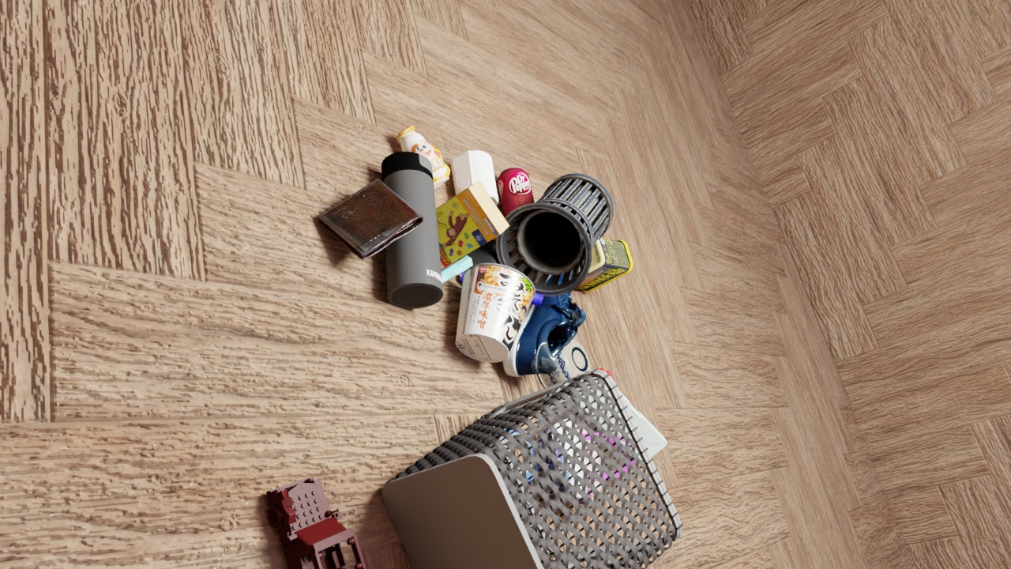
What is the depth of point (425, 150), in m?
1.198
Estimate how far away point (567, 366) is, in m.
1.283
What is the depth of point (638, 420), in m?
1.233
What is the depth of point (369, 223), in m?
1.030
